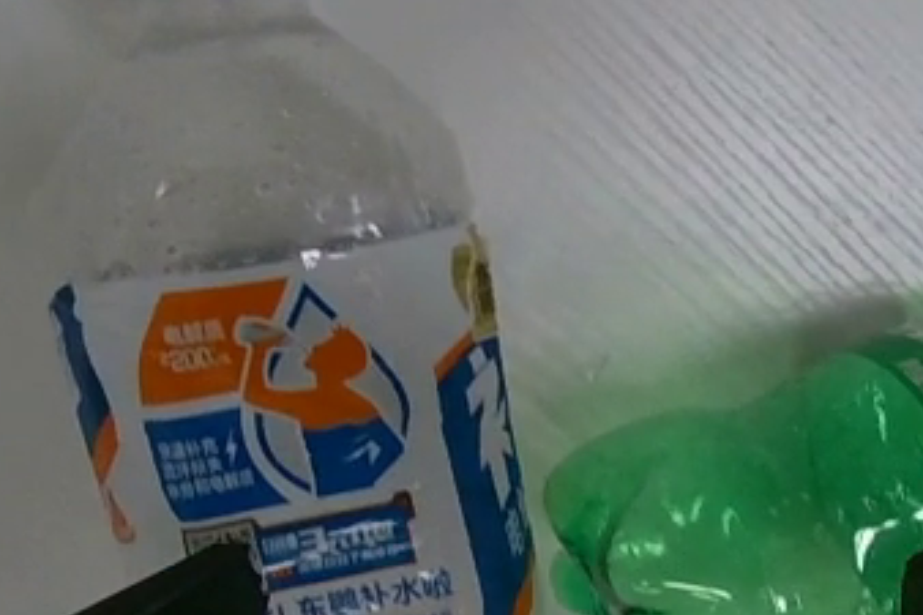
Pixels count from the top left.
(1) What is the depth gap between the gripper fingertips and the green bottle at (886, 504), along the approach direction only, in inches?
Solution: About 1.2 in.
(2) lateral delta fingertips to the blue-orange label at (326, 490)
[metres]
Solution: Maybe 0.037 m to the left.
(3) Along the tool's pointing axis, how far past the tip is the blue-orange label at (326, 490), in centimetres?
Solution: Approx. 1.2 cm.
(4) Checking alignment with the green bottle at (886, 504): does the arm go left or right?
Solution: Right!
